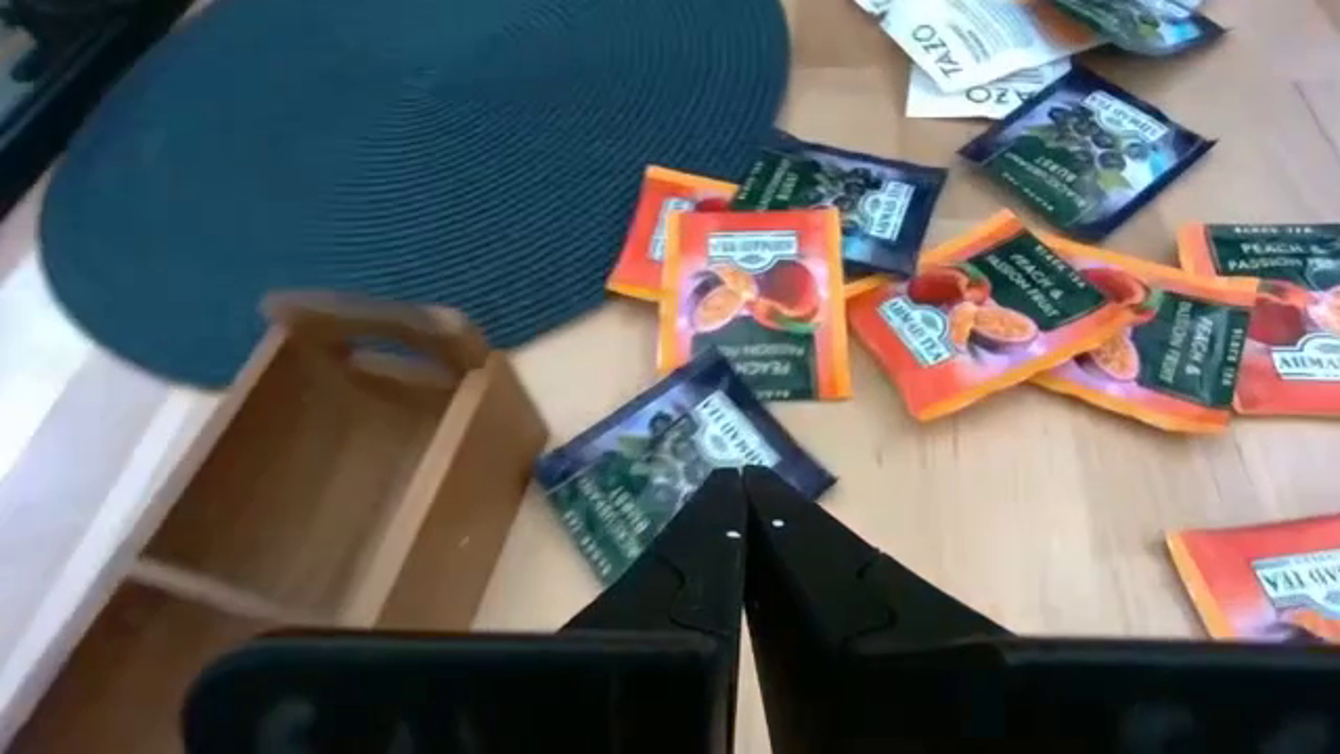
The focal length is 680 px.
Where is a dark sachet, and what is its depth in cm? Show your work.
Pixel: (882, 191)
Opposite edges: (738, 190), (927, 232)
Span in pixels = √((927 − 738)² + (232 − 190)²) = 194 px
True span ≈ 7.5 cm
Depth = focal length × true span / span in pixels = 680 × 7.5 / 194 = 26.3 cm
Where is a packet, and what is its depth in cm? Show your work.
Pixel: (1085, 149)
Opposite edges: (1027, 104), (1152, 198)
Span in pixels = √((1152 − 1027)² + (198 − 104)²) = 156 px
True span ≈ 6.4 cm
Depth = focal length × true span / span in pixels = 680 × 6.4 / 156 = 27.9 cm
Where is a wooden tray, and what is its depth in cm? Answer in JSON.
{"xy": [350, 480], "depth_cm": 22.6}
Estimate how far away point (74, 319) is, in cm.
29.1
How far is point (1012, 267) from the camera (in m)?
0.236
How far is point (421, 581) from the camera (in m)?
0.174
